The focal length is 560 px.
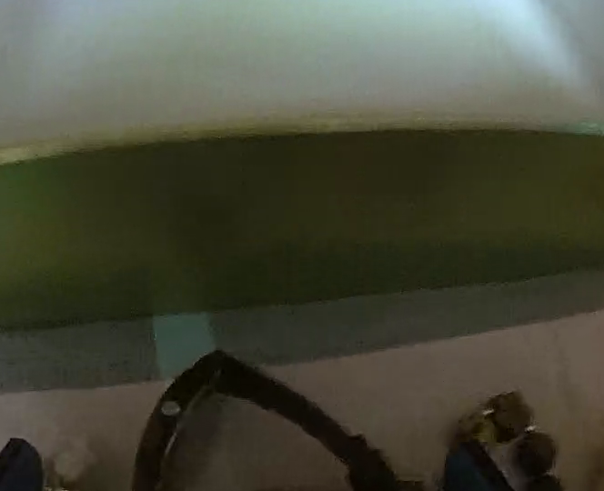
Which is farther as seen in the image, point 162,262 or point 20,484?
point 162,262

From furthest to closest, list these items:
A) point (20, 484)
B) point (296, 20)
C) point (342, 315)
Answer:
point (296, 20) → point (342, 315) → point (20, 484)

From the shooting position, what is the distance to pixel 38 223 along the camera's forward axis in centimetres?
9.8

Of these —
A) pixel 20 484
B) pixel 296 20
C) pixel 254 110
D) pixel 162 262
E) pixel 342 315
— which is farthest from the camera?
pixel 296 20

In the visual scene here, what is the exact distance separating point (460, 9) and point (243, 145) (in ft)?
0.645

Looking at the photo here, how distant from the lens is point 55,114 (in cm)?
17.7

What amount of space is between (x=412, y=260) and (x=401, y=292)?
20 millimetres

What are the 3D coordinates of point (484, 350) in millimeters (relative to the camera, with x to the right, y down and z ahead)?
(53, 29, 154)

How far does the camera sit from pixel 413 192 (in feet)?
0.374

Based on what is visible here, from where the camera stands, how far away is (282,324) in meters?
0.150

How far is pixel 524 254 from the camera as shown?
0.498 feet

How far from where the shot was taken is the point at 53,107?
0.178 m

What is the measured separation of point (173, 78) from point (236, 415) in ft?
0.396

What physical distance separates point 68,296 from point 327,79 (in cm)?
12.3

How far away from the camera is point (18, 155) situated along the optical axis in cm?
8.2

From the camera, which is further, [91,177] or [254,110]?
[254,110]

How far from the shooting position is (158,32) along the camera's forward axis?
0.669 ft

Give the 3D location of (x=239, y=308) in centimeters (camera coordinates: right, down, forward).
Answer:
(-1.7, 1.7, 15.0)

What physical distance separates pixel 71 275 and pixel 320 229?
0.057 meters

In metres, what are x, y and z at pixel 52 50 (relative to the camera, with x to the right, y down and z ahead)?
(-0.095, -0.078, 0.194)

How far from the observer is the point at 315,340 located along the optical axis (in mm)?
149

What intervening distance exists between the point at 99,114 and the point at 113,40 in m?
0.041

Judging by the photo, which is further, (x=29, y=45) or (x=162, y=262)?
(x=29, y=45)
